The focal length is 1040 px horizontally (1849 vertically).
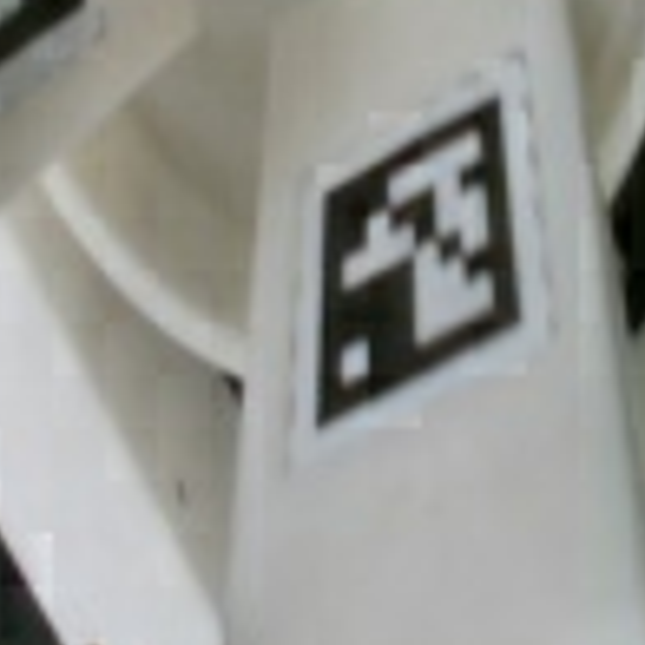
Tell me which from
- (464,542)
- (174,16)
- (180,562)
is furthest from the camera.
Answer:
(180,562)

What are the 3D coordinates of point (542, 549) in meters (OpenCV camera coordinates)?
(0.017, 0.010, 0.080)

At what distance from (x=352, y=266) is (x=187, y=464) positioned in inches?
2.54

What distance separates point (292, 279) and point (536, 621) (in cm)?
4.1

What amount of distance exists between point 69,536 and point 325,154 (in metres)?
0.063

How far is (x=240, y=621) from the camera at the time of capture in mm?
92

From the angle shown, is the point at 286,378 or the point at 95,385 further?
the point at 95,385

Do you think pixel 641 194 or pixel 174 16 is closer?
pixel 174 16

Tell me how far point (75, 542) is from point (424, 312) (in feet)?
0.258

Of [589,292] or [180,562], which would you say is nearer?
[589,292]

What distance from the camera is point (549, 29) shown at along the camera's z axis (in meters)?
0.108

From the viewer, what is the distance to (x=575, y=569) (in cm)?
7.8

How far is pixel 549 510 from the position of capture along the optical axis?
82 mm

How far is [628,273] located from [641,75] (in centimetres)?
4.1

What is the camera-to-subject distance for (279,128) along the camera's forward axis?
0.123 metres

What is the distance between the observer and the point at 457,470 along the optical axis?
88mm

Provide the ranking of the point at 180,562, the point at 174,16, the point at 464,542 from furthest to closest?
the point at 180,562 → the point at 174,16 → the point at 464,542

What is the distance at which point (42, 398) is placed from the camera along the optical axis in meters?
0.156

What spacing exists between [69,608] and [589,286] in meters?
0.098

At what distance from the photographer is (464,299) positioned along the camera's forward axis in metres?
0.097

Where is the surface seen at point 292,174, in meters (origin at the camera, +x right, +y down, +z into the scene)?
(-0.003, -0.009, 0.118)

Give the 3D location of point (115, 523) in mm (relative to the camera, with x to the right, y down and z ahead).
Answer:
(-30, 16, 159)

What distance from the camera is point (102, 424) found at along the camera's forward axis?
156mm
